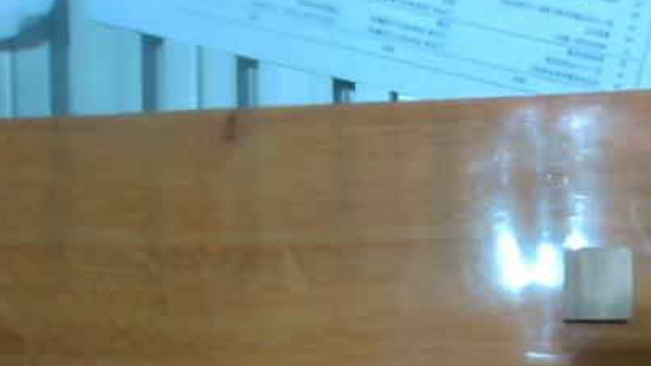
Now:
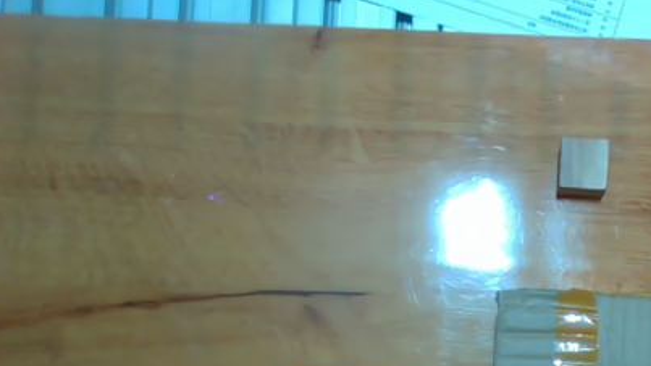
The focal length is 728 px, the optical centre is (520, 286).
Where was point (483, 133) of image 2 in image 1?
[461, 237]
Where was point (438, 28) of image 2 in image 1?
[391, 97]
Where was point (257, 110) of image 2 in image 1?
[158, 229]
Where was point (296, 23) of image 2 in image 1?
[202, 107]
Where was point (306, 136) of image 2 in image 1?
[223, 259]
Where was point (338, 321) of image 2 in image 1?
out of view
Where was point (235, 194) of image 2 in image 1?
[138, 344]
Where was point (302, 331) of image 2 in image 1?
out of view
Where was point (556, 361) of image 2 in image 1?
out of view
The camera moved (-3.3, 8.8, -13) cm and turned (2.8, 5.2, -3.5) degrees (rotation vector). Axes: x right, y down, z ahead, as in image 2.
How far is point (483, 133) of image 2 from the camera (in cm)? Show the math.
In image 1: (461, 237)
Lens distortion: small
With the camera's turn undone = (461, 237) rotated by (-2.8, -5.2, 3.5) degrees = (396, 267)
Disparity in y = 267 - 133 = 134 px
Pixels from centre = 267 - 286 = -19 px
Depth = (focal length * move down - pixels from centre * move ahead) / disparity = (728 * 8.8 - (-19) * (-13)) / 134 = (6406.4 - 247) / 134 = 6159.4 / 134 = 46.0 cm
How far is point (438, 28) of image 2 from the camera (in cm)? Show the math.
In image 1: (391, 97)
Lens distortion: small
With the camera's turn undone = (391, 97) rotated by (-2.8, -5.2, 3.5) degrees = (334, 122)
Disparity in x = 334 - 438 = -104 px
Pixels from centre = 334 - 520 = -186 px
Depth = (focal length * move right - pixels from centre * move ahead) / disparity = (728 * (-3.3) - (-186) * (-13)) / (-104) = (-2402.4 - 2418) / (-104) = -4820.4 / (-104) = 46.3 cm
